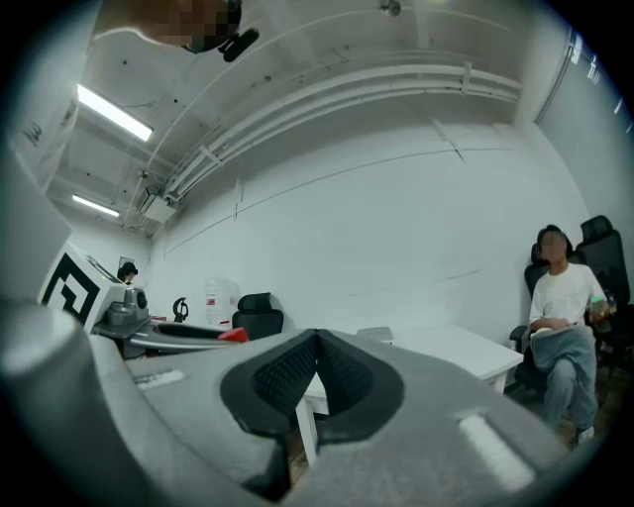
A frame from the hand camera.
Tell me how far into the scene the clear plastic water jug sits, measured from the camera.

Along the camera's viewing axis, the clear plastic water jug is 120.5cm out.

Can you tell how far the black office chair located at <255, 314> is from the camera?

From the viewpoint of this photo, the black office chair located at <255, 314> is 112.3cm away.

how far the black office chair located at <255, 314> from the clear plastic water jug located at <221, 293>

From the black office chair located at <255, 314> to the clear plastic water jug located at <221, 293> it is 39.9cm.

